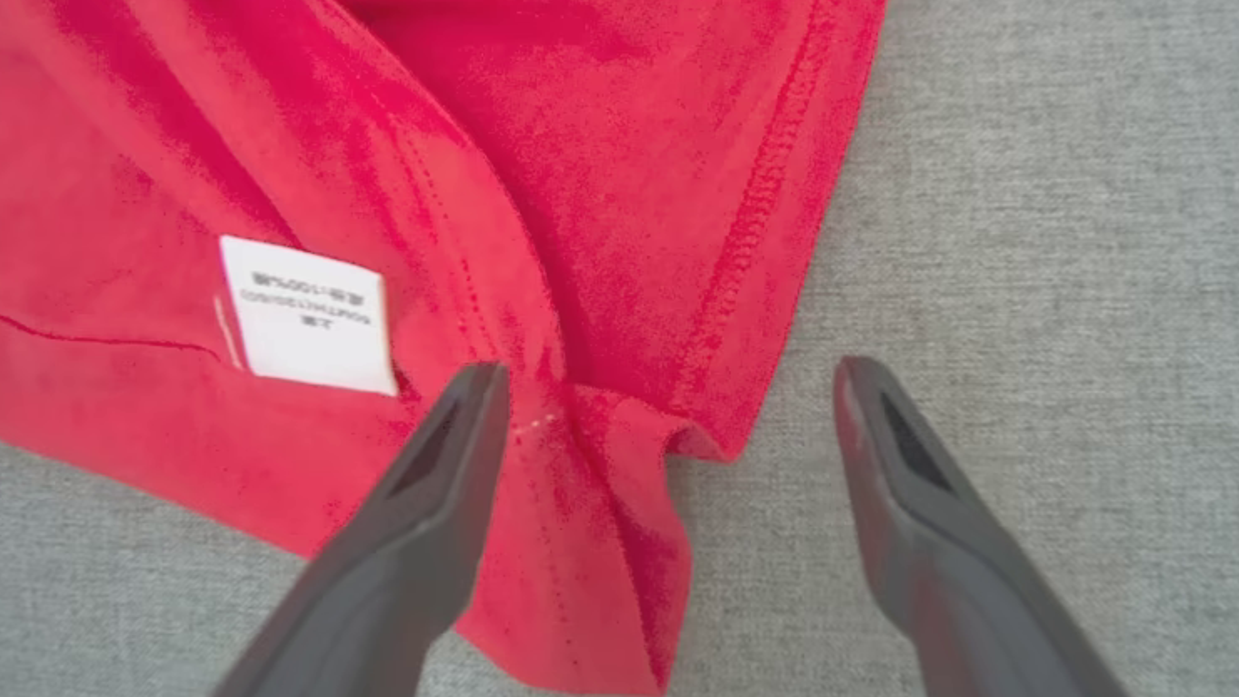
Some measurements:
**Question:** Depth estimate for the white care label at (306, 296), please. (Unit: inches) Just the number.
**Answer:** 5

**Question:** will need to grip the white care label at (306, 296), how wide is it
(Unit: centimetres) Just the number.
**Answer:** 3

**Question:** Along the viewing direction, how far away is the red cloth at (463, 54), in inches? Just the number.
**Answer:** 7

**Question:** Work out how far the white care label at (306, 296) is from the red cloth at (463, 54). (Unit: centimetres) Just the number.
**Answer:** 6

